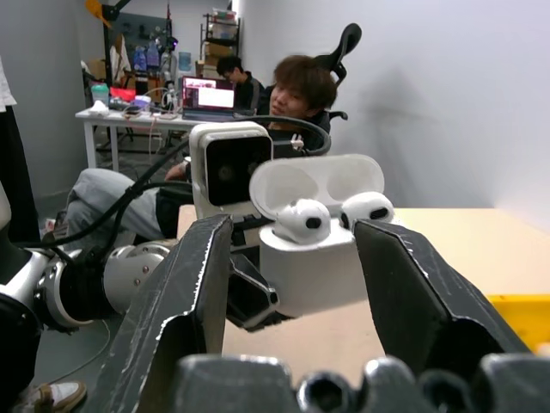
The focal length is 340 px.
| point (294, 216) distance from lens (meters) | 0.133 |
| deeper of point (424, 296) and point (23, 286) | point (23, 286) |
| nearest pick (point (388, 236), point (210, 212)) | point (388, 236) |
